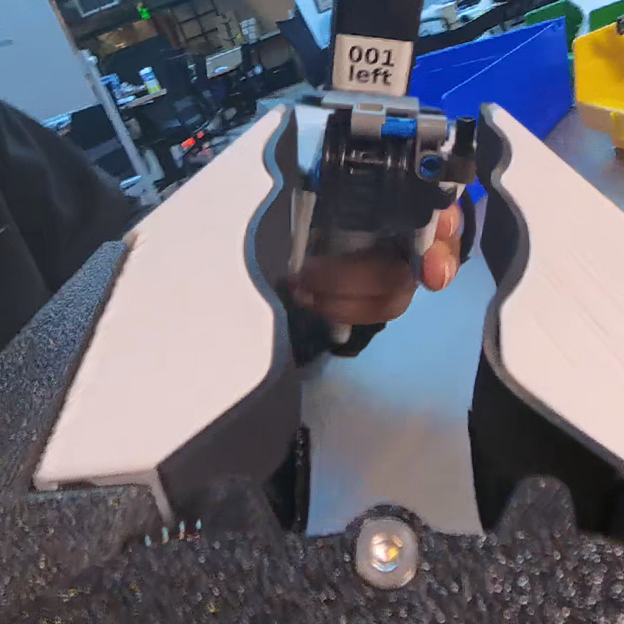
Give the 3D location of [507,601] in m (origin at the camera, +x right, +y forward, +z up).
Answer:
(0.017, 0.054, -0.023)

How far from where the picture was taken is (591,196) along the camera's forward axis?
95 mm

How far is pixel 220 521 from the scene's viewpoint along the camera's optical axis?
6.5 cm

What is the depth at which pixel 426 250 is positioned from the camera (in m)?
0.206

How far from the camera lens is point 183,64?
466.9 centimetres

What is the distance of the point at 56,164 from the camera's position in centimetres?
40.5

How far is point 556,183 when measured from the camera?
9.8 cm

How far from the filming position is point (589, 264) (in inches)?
3.31

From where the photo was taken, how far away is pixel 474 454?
260 millimetres

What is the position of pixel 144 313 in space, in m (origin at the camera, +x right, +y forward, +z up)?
(-0.022, 0.086, 0.001)

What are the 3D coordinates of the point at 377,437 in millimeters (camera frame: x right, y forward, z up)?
(34, 303, -55)

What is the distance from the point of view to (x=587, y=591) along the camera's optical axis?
5.3 cm
